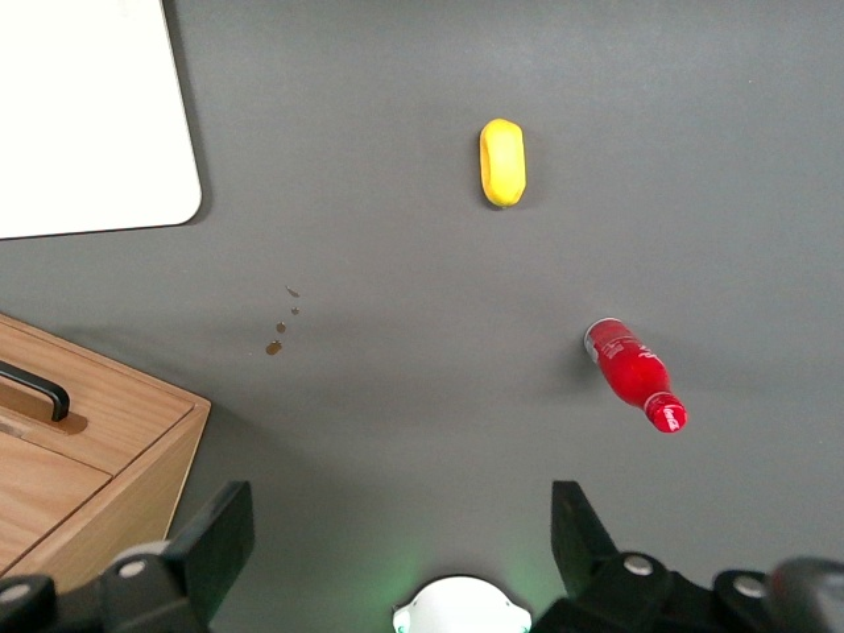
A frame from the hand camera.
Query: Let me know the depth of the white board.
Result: 530 millimeters
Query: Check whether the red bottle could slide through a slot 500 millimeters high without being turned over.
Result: yes
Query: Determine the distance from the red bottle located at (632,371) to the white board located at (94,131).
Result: 593 millimeters
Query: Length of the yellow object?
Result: 81 millimeters
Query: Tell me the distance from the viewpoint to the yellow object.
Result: 478 millimeters
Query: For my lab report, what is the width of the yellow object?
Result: 40 millimeters
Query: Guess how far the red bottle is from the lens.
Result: 454 millimeters
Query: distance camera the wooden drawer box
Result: 441 millimeters
